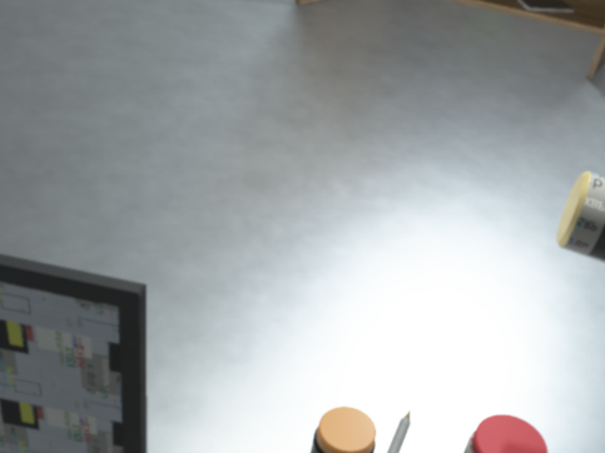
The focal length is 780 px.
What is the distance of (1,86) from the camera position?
1.35 m

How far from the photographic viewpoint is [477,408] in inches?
35.84

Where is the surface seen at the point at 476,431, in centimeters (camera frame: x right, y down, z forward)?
(15.9, 18.7, 70.0)

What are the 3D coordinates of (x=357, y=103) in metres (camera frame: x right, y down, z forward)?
(0.104, -0.230, 1.467)

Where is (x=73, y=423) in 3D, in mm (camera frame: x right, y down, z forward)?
(-108, 94, 386)

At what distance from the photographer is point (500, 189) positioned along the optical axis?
129.6 cm

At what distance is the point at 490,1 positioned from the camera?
77.13 inches

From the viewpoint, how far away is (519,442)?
69.4 cm

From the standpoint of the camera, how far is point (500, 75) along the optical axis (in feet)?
5.41

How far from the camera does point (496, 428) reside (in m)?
0.70

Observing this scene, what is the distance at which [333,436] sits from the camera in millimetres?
734

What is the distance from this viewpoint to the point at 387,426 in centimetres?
87.7
